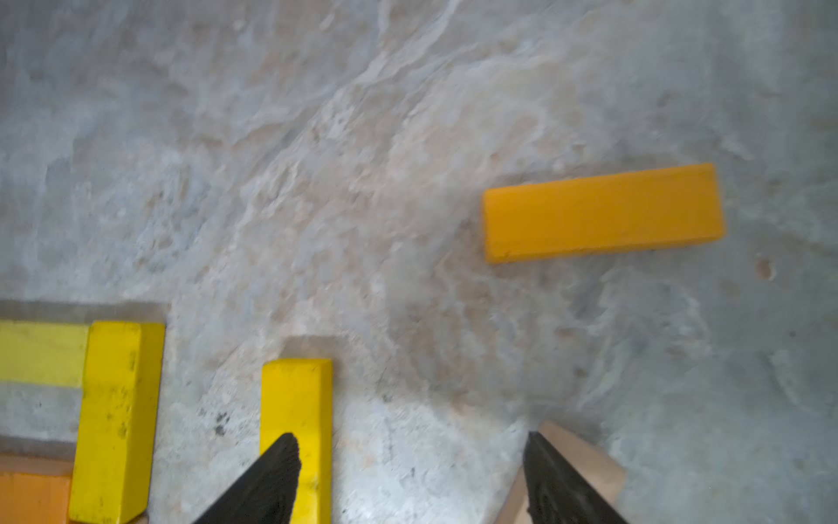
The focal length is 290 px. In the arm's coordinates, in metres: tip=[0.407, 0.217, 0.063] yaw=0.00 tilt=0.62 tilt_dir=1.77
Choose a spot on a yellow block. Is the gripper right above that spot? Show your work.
Yellow block: pixel (644, 210)
Spot straight below the gripper: (422, 404)
Gap right in the image ≈ 0.095 m
Gap up in the image ≈ 0.080 m
Image right, in the arm's axes = (cos(yaw), sin(yaw)) = (cos(0.00), sin(0.00)) = (1.000, 0.000)
Image up, in the arm's axes = (-sin(yaw), cos(yaw)) = (0.000, 1.000)
Move = gap right × image right + gap up × image up = 0.095 × (1.000, 0.000) + 0.080 × (0.000, 1.000) = (0.095, 0.080) m
Goal = tip + move = (0.407, 0.217) + (0.095, 0.080) = (0.502, 0.297) m
Distance to move = √(0.095² + 0.080²) = 0.124 m
Lined up (within 0.02 m)? 0.124 ≥ 0.02, so no
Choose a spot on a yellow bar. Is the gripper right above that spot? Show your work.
Yellow bar: pixel (111, 470)
Spot straight below the gripper: (422, 404)
Gap right in the image ≈ -0.152 m
Gap up in the image ≈ -0.032 m
Image right, in the arm's axes = (cos(yaw), sin(yaw)) = (cos(0.00), sin(0.00)) = (1.000, 0.000)
Image up, in the arm's axes = (-sin(yaw), cos(yaw)) = (0.000, 1.000)
Move = gap right × image right + gap up × image up = -0.152 × (1.000, 0.000) + (-0.032) × (0.000, 1.000) = (-0.152, -0.032) m
Goal = tip + move = (0.407, 0.217) + (-0.152, -0.032) = (0.255, 0.185) m
Distance to move = √((-0.152)² + (-0.032)²) = 0.155 m
Lined up (within 0.02 m)? 0.155 ≥ 0.02, so no
